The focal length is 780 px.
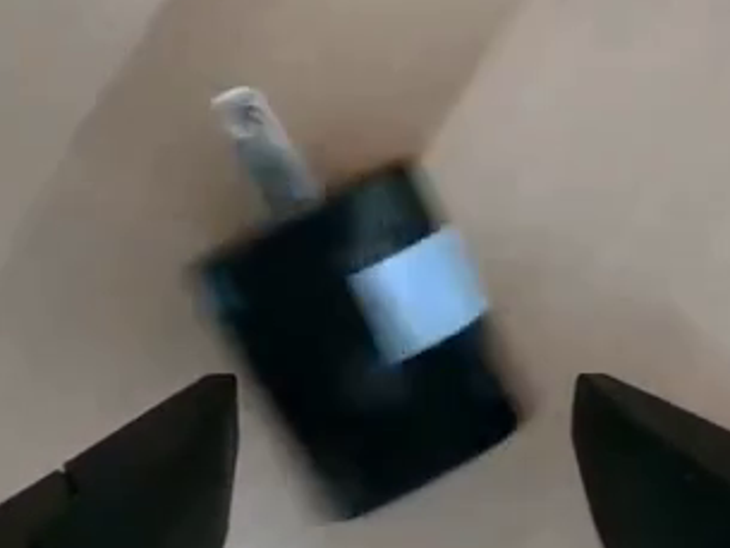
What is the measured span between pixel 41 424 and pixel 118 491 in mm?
67

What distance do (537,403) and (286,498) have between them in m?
0.05

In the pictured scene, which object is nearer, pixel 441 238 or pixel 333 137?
pixel 441 238

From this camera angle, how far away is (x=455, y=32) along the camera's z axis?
0.415 feet

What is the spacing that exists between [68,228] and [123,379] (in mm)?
26

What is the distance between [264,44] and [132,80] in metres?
0.02

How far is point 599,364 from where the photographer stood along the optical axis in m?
0.13

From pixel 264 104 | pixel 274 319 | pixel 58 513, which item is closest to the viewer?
pixel 58 513

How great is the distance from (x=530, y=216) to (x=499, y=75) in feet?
0.08

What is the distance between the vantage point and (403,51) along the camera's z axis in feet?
0.41

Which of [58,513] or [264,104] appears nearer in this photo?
[58,513]

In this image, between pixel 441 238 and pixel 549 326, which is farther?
pixel 549 326

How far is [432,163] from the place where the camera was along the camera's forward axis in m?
0.13

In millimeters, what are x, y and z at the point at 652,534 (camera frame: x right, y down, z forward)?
(31, 29, 86)

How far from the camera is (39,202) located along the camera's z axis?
0.12 meters

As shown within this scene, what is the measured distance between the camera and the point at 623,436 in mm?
92

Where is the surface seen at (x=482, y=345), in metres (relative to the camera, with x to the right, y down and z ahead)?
(0.016, 0.010, 0.107)

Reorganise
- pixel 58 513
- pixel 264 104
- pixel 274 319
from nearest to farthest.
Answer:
pixel 58 513 < pixel 274 319 < pixel 264 104

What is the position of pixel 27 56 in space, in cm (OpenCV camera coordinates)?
(-5.4, -3.5, 12.2)

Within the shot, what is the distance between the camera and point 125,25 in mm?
122

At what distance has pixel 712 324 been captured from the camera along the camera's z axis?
5.32 inches

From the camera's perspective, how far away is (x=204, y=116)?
0.409 feet

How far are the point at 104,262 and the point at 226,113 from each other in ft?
0.10
